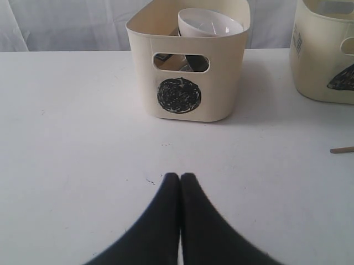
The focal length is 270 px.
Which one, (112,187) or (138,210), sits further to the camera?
(112,187)

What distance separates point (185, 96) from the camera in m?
0.405

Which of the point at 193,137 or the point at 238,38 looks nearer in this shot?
the point at 238,38

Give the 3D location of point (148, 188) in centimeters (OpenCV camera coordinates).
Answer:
(-3.3, 8.2, 32.8)

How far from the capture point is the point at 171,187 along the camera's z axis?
3.94 inches

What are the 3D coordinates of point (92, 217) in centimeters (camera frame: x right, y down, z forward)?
(-9.1, 10.5, 29.6)

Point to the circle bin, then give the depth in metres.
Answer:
(220, 83), 0.388 metres

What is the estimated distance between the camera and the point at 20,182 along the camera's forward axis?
0.340 metres

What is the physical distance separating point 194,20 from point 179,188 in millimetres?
431

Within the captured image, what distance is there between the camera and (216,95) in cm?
40.0

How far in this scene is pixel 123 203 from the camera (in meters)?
0.310

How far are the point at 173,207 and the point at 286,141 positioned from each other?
0.352 meters

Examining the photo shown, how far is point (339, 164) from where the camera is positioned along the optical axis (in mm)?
358

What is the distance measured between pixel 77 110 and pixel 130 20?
7.19 inches

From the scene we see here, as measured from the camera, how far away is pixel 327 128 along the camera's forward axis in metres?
0.424

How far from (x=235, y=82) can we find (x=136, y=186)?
0.213 m

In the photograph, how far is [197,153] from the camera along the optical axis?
379 millimetres

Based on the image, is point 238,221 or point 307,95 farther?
point 307,95
